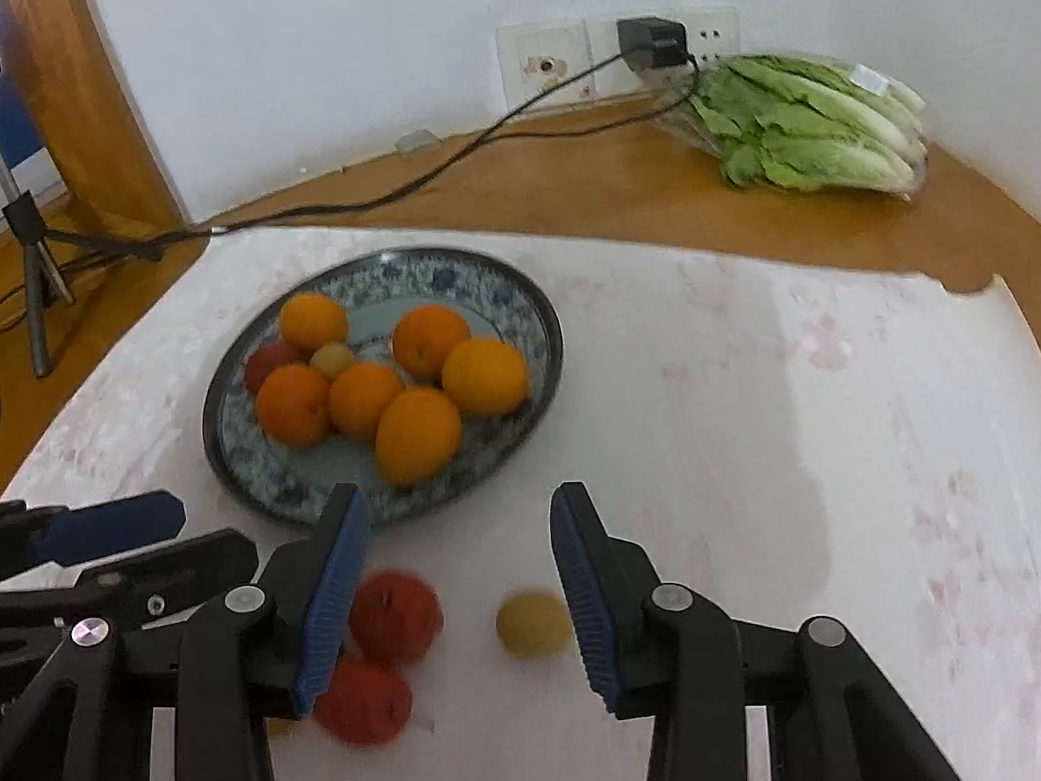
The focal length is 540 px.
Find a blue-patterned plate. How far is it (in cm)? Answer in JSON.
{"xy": [285, 483], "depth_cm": 21.9}
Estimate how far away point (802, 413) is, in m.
0.20
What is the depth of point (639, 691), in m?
0.06
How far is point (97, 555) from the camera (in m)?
0.14
